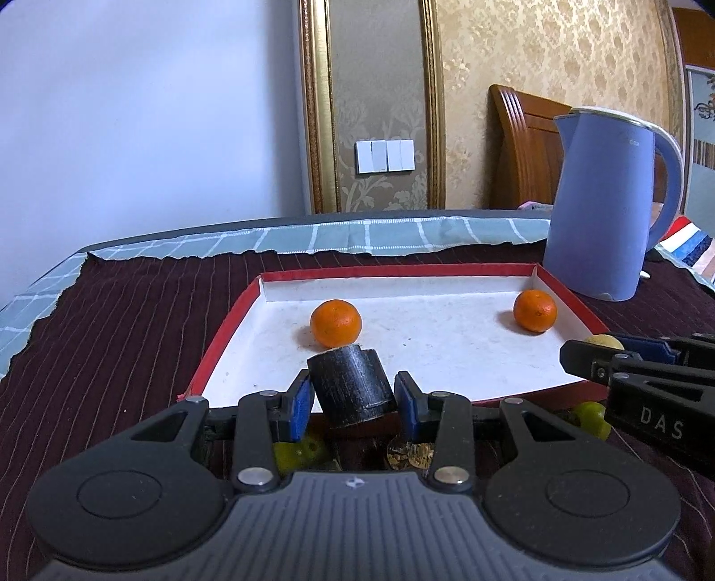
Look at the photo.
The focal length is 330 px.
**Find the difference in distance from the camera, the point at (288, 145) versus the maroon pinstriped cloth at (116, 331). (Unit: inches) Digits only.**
21.6

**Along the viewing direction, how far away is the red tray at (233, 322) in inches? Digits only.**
11.0

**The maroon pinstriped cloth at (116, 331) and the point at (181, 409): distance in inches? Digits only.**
13.0

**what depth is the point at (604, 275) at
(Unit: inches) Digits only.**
12.8

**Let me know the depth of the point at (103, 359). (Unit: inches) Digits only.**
10.9

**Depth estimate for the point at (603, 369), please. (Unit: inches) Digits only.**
4.9

